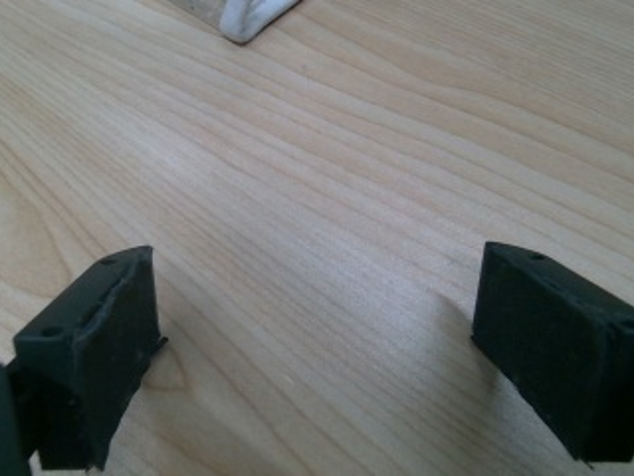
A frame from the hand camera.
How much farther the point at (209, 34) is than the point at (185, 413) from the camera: 6.2cm.
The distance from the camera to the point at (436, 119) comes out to 14.1cm.
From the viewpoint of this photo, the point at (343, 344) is 10.4cm away.
